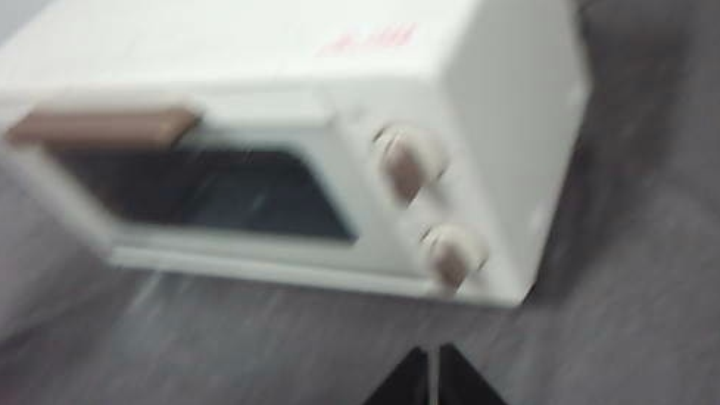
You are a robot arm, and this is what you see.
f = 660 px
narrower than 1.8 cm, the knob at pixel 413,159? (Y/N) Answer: N
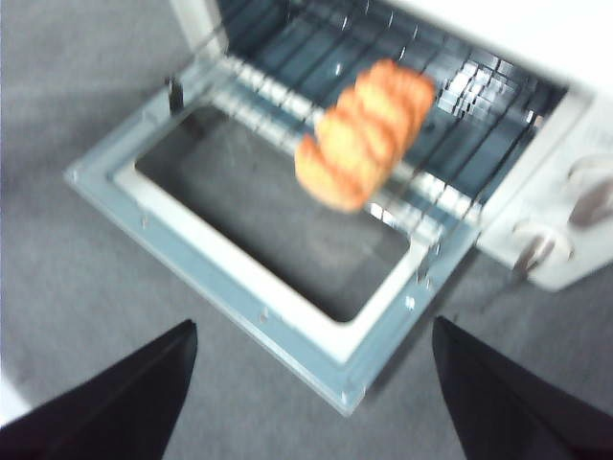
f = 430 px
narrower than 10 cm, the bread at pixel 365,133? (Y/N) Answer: Y
